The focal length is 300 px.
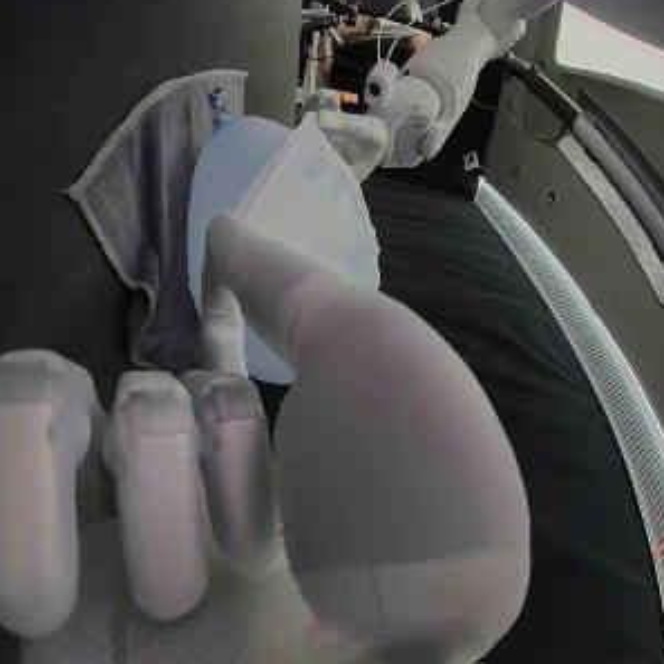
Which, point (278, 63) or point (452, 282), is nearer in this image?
point (278, 63)

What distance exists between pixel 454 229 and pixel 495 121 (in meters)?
1.072

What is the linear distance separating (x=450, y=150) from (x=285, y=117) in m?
2.258

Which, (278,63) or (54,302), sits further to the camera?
(278,63)

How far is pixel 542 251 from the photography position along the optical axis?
173.4cm

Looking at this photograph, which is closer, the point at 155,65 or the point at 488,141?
the point at 155,65

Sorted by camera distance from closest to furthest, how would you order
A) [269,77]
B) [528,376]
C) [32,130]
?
[32,130]
[269,77]
[528,376]

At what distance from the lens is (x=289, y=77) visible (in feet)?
1.816

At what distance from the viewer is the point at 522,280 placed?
1769 millimetres

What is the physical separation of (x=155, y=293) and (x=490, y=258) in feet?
6.772

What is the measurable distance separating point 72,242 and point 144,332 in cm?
7.2

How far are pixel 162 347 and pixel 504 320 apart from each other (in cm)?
160.1

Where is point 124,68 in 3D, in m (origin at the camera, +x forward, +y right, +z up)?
(0.131, -0.123, 0.137)

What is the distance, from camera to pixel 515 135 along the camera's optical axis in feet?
6.442

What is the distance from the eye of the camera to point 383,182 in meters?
2.240

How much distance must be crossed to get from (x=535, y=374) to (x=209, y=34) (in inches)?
60.33

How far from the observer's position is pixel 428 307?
1.337 meters

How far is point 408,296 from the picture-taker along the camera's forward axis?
4.425 ft

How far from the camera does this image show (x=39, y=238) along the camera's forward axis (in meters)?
0.097

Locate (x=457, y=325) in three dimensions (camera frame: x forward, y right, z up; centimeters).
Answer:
(131.0, 56.5, 2.6)

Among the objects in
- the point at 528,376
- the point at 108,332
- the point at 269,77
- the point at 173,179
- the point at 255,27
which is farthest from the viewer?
the point at 528,376

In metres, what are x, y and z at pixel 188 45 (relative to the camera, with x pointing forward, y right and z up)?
(0.194, -0.113, 0.201)

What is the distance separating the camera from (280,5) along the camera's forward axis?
0.411 m
